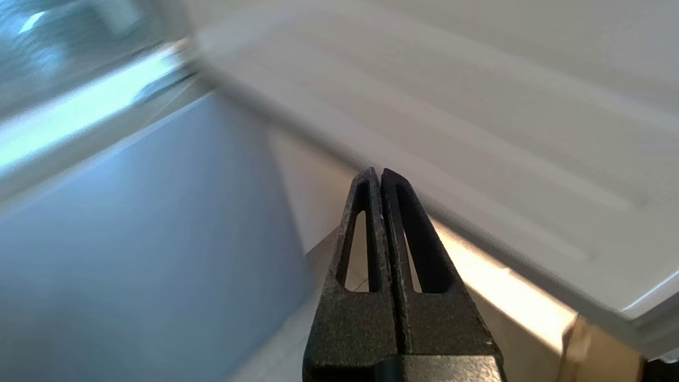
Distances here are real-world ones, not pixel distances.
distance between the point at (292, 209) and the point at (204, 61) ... 41 cm
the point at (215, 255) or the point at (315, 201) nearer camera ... the point at (215, 255)
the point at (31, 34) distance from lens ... 44 cm
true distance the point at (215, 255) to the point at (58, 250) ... 26 cm
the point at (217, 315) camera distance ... 82 cm
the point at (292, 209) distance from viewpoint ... 86 cm
